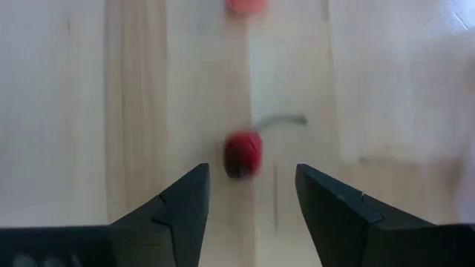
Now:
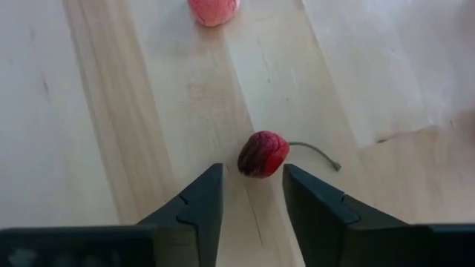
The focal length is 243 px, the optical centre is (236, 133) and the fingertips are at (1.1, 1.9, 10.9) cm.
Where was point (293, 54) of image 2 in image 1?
[307, 59]
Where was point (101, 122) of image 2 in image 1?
[112, 79]
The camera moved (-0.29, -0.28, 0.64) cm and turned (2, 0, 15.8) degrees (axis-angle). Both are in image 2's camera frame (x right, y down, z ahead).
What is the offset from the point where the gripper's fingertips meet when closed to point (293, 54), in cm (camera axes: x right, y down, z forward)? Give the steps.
Same point in image 1: (307, 59)
Lens distortion: small
Corrected for the turn = (307, 59) rotated by (-2, 0, -15.8) degrees = (285, 52)
Disparity in x = 285 − 293 = -8 px, too small to triangulate
Estimated depth ≈ 12.4 cm
Right of the camera = (x − centre x) × depth / focal length = (293 − 236) × 12.4 / 243 = 2.9 cm
Down from the camera = (y − centre y) × depth / focal length = (54 − 133) × 12.4 / 243 = -4.0 cm
From the fingertips = (right, down, depth) − fingertips = (2.9, -4.0, 12.4) − (1.1, 1.9, 10.9) = (1.8, -5.9, 1.5) cm
Would the fingertips close on that exact spot? no
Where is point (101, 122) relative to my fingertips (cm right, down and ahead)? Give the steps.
Same point in image 1: (112, 79)
Lens distortion: small
Corrected for the turn = (112, 79) rotated by (-2, 0, -15.8) degrees = (104, 123)
Disparity in x = 104 − 101 = 3 px, too small to triangulate
Estimated depth ≈ 12.0 cm
Right of the camera = (x − centre x) × depth / focal length = (101 − 236) × 12.0 / 243 = -6.7 cm
Down from the camera = (y − centre y) × depth / focal length = (122 − 133) × 12.0 / 243 = -0.5 cm
From the fingertips = (right, down, depth) − fingertips = (-6.7, -0.5, 12.0) − (1.1, 1.9, 10.9) = (-7.8, -2.4, 1.1) cm
Would the fingertips close on that exact spot? no
